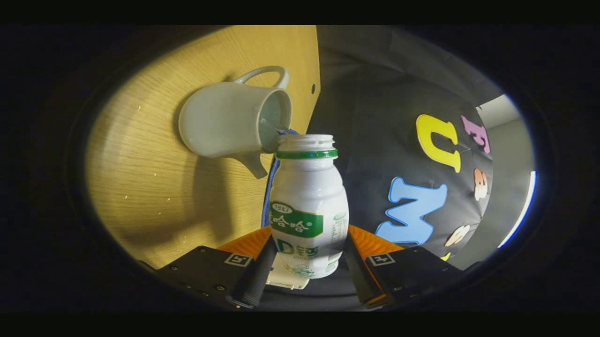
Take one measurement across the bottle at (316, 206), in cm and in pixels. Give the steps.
True size ~ 5.5 cm
Endpoints: (269, 206), (348, 206)
Apparent size = 348 - 269 = 79 px
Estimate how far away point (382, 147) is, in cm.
45.4
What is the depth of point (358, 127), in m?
0.475
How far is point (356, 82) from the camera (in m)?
0.442
